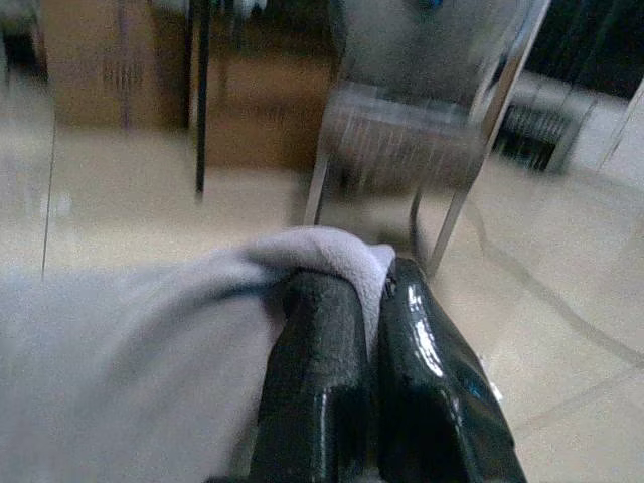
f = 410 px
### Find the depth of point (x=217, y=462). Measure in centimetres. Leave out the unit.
9.0

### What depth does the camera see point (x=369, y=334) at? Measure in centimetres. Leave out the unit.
7.0

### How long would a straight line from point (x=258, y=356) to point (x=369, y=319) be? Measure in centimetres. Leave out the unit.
3.4

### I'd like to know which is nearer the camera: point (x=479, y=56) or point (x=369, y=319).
point (x=369, y=319)

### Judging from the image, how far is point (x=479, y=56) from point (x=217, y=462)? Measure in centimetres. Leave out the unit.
111.6

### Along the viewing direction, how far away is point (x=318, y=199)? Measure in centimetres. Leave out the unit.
103.6

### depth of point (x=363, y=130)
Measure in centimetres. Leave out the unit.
92.7

